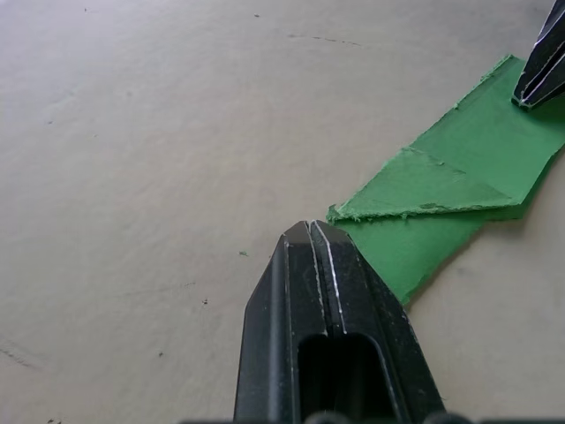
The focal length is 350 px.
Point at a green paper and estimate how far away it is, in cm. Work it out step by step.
Location: (471, 171)
Edge pixels: (424, 133), (498, 219)
Size in pixels = sqrt((498 - 424)^2 + (219 - 133)^2) = 113 px
True size: about 4.0 cm
Distance from the camera = focal length * true size / size in pixels = 350 * 4.0 / 113 = 12.4 cm
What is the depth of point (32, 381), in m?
0.080
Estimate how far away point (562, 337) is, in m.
0.092
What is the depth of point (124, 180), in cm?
11.2
